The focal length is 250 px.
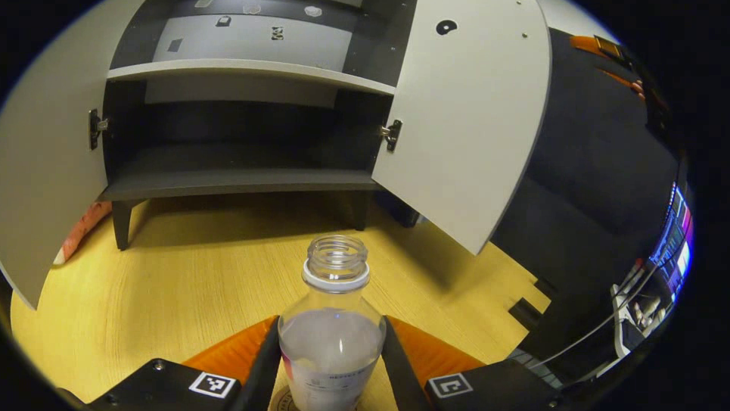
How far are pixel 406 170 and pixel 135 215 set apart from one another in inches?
20.17

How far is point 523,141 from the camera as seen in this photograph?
216 mm

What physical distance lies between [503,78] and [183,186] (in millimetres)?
436

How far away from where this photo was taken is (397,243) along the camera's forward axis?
473 millimetres

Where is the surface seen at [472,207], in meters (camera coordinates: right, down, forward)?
(0.131, 0.002, 0.274)

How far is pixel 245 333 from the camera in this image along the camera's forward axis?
0.339 feet

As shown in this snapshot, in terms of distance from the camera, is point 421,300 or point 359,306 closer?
point 359,306

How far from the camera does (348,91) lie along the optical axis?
50.5cm

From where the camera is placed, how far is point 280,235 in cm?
39.7

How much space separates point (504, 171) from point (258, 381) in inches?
11.52

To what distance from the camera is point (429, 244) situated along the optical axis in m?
0.498

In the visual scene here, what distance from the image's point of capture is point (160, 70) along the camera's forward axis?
0.174 metres

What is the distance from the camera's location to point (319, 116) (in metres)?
0.565

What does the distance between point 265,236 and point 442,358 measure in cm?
36.0

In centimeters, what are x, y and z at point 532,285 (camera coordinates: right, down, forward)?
(41.7, 20.6, 45.2)

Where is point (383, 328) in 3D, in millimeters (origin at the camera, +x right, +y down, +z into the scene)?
(13, 78, 120)

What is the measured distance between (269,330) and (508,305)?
0.446 metres

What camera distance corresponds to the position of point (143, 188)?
0.725 ft

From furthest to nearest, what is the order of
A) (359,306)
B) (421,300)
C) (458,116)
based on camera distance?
(421,300) > (458,116) > (359,306)

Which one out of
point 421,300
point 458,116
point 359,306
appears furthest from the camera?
point 421,300

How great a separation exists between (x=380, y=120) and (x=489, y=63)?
230 millimetres

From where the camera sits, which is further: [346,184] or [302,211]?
[302,211]

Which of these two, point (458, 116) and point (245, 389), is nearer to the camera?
point (245, 389)
